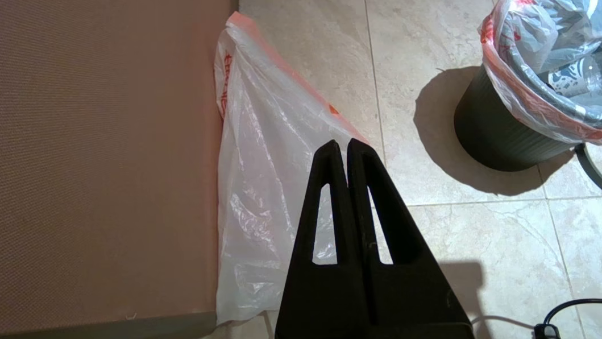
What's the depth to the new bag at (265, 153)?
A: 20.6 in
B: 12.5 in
A: 20.6 in

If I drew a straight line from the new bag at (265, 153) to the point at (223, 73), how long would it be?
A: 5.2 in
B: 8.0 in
A: 5.2 in

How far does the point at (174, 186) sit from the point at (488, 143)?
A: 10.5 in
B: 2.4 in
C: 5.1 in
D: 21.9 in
D: 21.9 in

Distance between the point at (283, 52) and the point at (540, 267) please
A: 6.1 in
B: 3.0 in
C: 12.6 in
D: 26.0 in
D: 26.0 in

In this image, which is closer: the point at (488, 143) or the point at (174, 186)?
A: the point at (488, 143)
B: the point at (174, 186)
B: the point at (174, 186)

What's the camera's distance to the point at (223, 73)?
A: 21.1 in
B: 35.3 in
A: 21.1 in

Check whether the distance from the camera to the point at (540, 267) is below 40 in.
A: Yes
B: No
A: Yes

